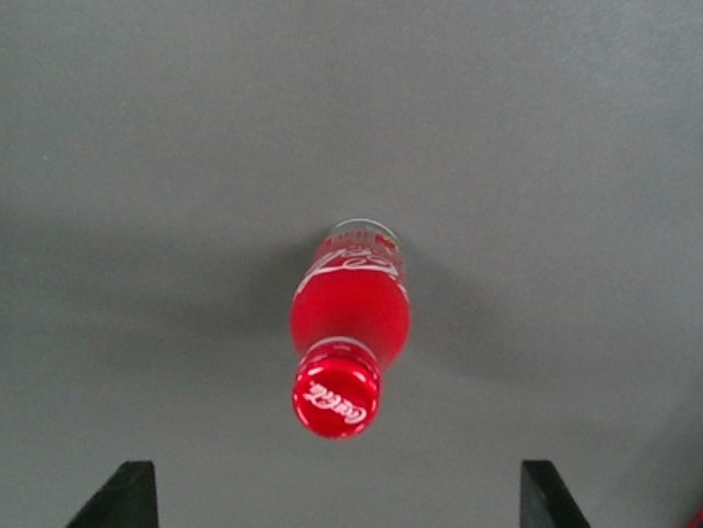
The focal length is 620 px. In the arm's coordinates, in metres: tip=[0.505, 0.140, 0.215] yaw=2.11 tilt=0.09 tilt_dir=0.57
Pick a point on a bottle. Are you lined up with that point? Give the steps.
Bottle: pixel (351, 303)
Spot straight below the gripper: (340, 400)
Gap right in the image ≈ 0.003 m
Gap up in the image ≈ 0.017 m
Image right, in the arm's axes = (cos(yaw), sin(yaw)) = (cos(2.11), sin(2.11)) = (-0.513, 0.858)
Image up, in the arm's axes = (-sin(yaw), cos(yaw)) = (-0.858, -0.513)
Move = gap right × image right + gap up × image up = 0.003 × (-0.513, 0.858) + 0.017 × (-0.858, -0.513) = (-0.016, -0.006) m
New position = tip + move = (0.505, 0.140) + (-0.016, -0.006) = (0.489, 0.134) m
Length of the move = √((-0.016)² + (-0.006)²) = 0.017 m
Lined up (within 0.02 m)? 0.017 < 0.02, so yes
